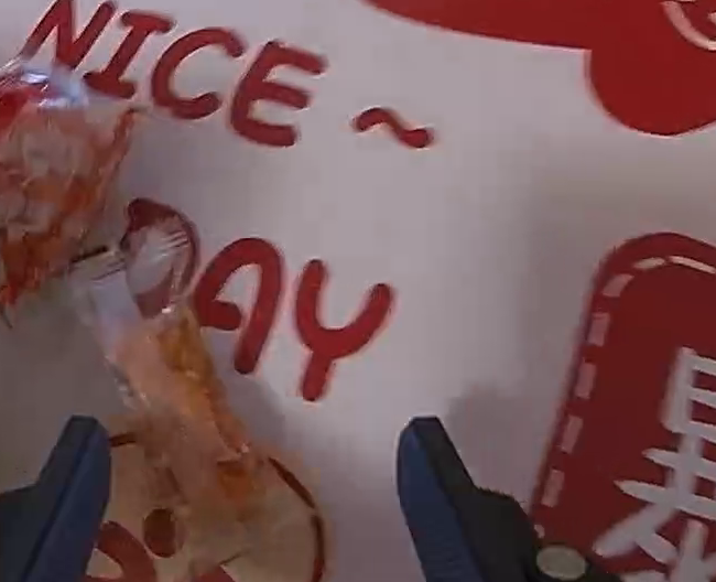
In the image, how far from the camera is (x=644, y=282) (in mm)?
164

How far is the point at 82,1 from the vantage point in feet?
0.599

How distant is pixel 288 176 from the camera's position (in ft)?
0.551

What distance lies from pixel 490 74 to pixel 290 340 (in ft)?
0.302

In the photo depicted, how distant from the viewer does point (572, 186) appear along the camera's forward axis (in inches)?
6.71

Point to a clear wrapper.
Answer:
[184, 379]

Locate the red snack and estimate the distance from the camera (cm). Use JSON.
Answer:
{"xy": [20, 182], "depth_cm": 13.6}

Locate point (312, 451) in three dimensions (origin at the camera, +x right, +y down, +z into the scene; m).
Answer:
(-0.010, 0.036, 0.150)

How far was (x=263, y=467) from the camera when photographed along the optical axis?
0.485 ft

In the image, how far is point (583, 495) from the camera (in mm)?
149

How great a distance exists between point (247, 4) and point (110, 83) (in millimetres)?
46

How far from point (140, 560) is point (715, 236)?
0.169 metres

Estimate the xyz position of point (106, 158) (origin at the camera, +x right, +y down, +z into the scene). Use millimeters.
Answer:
(-59, -31, 149)

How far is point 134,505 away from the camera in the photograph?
14.4cm

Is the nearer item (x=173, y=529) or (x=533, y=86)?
(x=173, y=529)

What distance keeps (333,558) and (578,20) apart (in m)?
0.165

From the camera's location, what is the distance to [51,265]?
0.474 ft

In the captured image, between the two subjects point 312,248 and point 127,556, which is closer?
point 127,556
